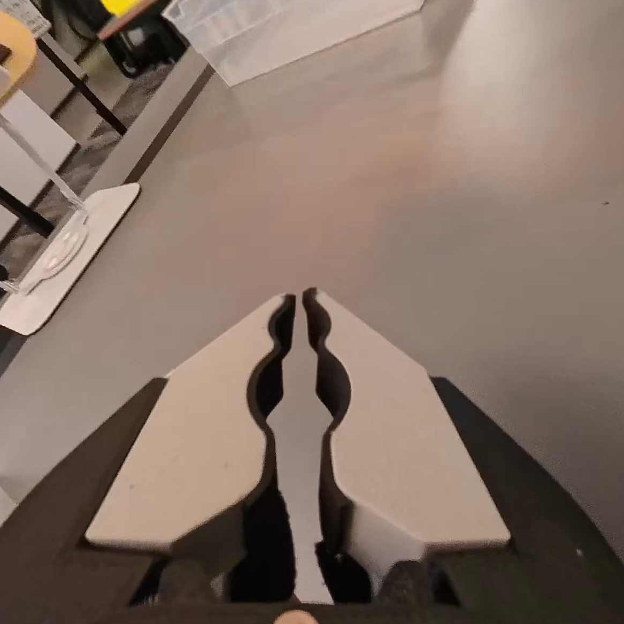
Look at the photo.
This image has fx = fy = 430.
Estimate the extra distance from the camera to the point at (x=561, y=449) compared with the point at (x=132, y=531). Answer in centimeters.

9.0

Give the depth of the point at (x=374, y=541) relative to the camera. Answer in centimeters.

6.5

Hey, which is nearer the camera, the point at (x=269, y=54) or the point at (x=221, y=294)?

point at (x=221, y=294)

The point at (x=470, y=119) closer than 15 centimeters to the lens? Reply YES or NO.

NO

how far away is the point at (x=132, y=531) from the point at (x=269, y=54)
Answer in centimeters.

54.4

